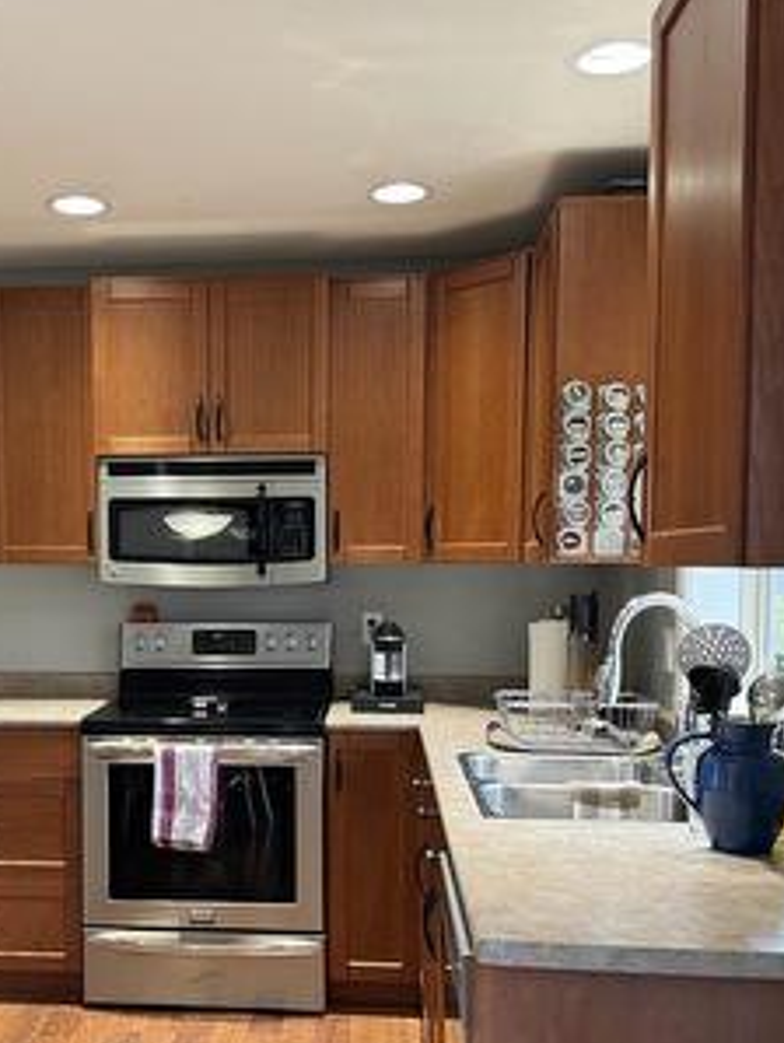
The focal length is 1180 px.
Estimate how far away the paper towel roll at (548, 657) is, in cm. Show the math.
Opposite edges: (548, 617), (548, 696)
Actual size ≈ 24.0 cm
Apparent size = 696 - 617 = 79 px
Distance = focal length × actual size / apparent size = 1180 × 24.0 / 79 = 358.5 cm
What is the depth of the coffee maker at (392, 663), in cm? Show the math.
Opposite edges: (385, 617), (385, 713)
Actual size ≈ 31.0 cm
Apparent size = 713 - 617 = 96 px
Distance = focal length × actual size / apparent size = 1180 × 31.0 / 96 = 381.0 cm
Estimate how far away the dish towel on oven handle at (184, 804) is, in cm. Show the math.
Opposite edges: (187, 743), (182, 852)
Actual size ≈ 31.7 cm
Apparent size = √((187 - 182)² + (852 - 743)²) = 109 px
Distance = focal length × actual size / apparent size = 1180 × 31.7 / 109 = 343.2 cm
